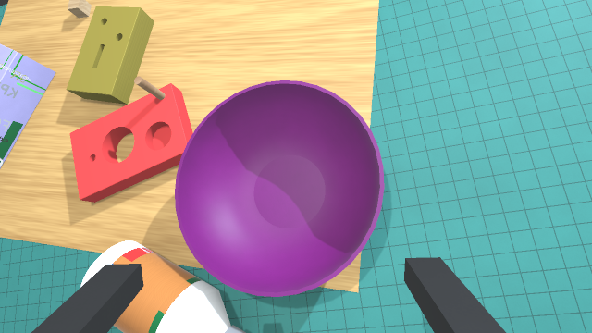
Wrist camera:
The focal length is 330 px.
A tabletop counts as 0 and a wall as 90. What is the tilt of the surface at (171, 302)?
33 degrees
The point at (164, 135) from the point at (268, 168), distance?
125 mm
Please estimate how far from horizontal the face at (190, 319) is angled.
43 degrees
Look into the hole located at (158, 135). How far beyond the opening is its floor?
12 mm
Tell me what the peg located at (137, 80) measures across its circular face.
8 mm
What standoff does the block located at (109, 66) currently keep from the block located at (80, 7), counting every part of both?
40 mm
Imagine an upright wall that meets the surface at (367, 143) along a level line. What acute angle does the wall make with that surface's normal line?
73 degrees
